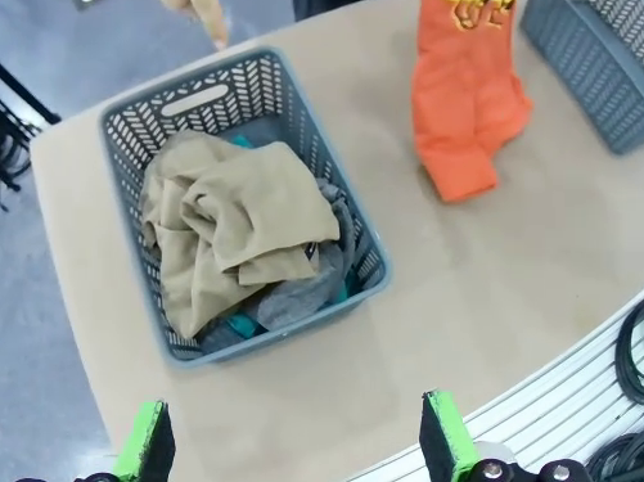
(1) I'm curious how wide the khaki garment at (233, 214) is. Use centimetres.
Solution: about 16.2 cm
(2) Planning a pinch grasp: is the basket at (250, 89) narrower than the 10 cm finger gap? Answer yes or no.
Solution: no
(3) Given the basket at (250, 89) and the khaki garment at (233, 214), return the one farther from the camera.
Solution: the basket
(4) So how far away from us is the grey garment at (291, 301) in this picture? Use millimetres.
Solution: about 459 mm
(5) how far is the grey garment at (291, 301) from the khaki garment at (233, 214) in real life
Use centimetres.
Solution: about 11.3 cm
